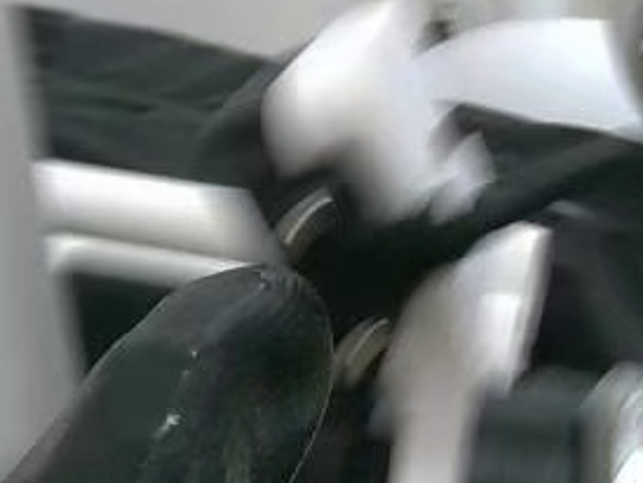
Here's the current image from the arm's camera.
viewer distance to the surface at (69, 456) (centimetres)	6.5
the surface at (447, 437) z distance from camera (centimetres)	17.4
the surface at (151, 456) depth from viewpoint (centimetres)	6.5
